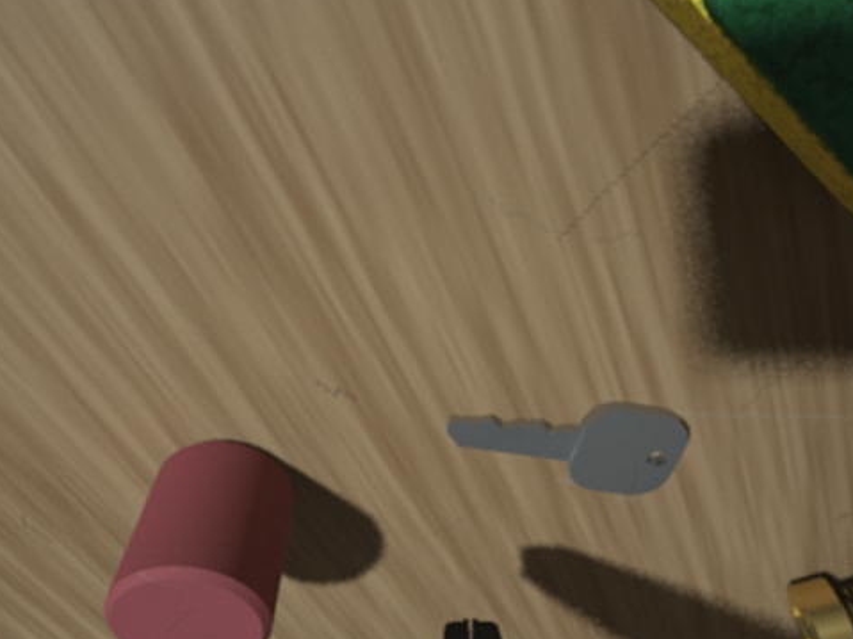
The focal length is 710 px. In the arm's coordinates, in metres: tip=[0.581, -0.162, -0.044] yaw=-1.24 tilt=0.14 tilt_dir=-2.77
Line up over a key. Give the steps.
Key: at (590, 445)
Going straight down, the gripper lands at: (459, 508)
Gap right in the picture ≈ 0.025 m
Gap up in the picture ≈ 0.020 m
Picture right, in the arm's axes = (cos(yaw), sin(yaw)) = (cos(-1.24), sin(-1.24)) = (0.325, -0.946)
Picture up, in the arm's axes = (-sin(yaw), cos(yaw)) = (0.946, 0.325)
Move = gap right × picture right + gap up × picture up = 0.025 × (0.325, -0.946) + 0.020 × (0.946, 0.325) = (0.027, -0.017) m
New position = tip + move = (0.581, -0.162) + (0.027, -0.017) = (0.608, -0.179) m
Length of the move = √(0.027² + (-0.017)²) = 0.032 m
Lined up before moving (within 0.02 m)? 0.032 ≥ 0.02, so no
